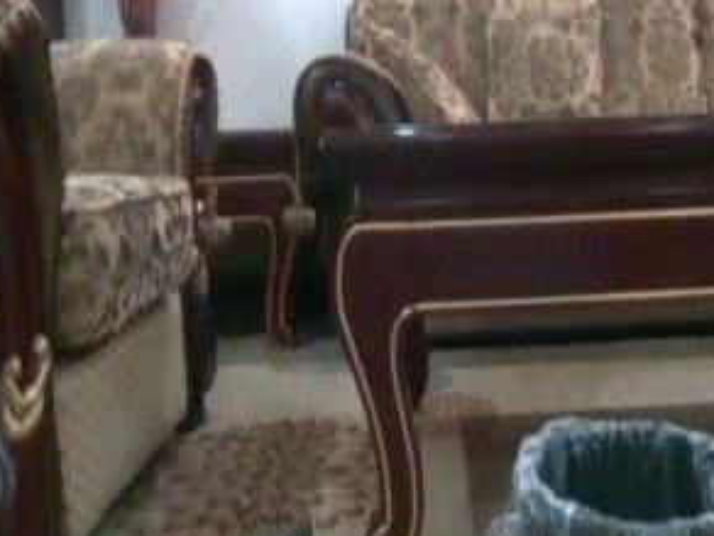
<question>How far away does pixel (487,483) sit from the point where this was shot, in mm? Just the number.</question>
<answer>1426</answer>
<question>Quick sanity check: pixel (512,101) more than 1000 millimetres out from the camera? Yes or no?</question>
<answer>yes</answer>
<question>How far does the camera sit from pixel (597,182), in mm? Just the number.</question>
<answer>1101</answer>
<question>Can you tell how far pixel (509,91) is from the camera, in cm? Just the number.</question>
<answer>256.7</answer>
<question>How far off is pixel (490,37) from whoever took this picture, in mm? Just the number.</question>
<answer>2618</answer>
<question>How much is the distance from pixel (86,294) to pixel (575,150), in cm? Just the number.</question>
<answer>72.0</answer>
